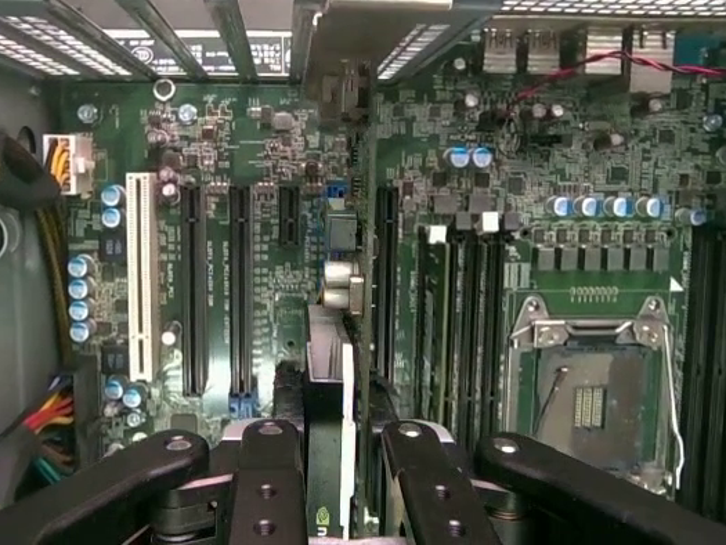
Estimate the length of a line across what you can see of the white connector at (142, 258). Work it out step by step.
Physical size ~ 8.5 cm
Endpoints: (141, 173), (144, 380)
Apparent size = sqrt((144 - 141)**2 + (380 - 173)**2) = 207 px
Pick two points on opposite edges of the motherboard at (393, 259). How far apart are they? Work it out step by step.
Physical size ~ 27.5 cm
Endpoints: (69, 235), (688, 282)
Apparent size = sqrt((688 - 69)**2 + (282 - 235)**2) = 621 px
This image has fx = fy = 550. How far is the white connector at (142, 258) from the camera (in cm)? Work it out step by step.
Distance = focal length * physical size / apparent size = 550 * 8.5 / 207 = 22.6 cm
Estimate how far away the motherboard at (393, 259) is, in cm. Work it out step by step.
Distance = focal length * physical size / apparent size = 550 * 27.5 / 621 = 24.4 cm
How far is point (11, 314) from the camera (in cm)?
20.0
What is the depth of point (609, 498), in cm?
8.4
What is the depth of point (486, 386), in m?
0.241
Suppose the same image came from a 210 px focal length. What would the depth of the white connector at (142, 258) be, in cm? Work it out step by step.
Distance = focal length * physical size / apparent size = 210 * 8.5 / 207 = 8.6 cm
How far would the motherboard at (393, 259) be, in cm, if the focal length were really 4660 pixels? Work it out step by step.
Distance = focal length * physical size / apparent size = 4660 * 27.5 / 621 = 206.4 cm
